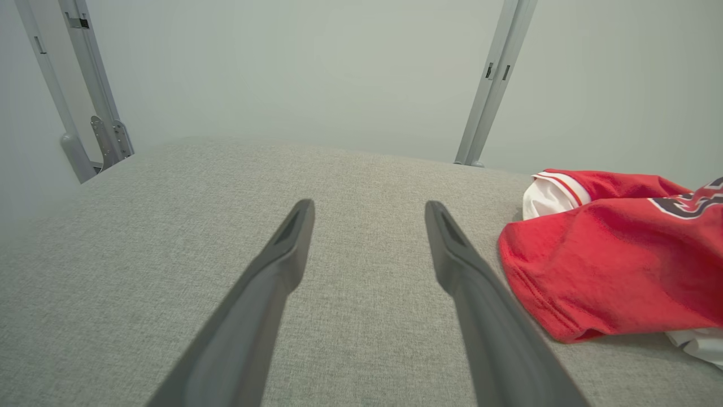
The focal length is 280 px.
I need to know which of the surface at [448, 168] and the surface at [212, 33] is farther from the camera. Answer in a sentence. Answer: The surface at [212, 33] lies farther out.
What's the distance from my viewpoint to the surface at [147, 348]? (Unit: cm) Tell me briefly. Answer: Roughly 17.5 cm.
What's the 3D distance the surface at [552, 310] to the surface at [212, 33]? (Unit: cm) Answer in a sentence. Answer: I'd say 80.9 cm.
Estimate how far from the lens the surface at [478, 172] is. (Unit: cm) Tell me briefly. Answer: Looks like 44.5 cm.
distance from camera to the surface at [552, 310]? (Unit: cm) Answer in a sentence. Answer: The surface at [552, 310] sits about 20.6 cm away.
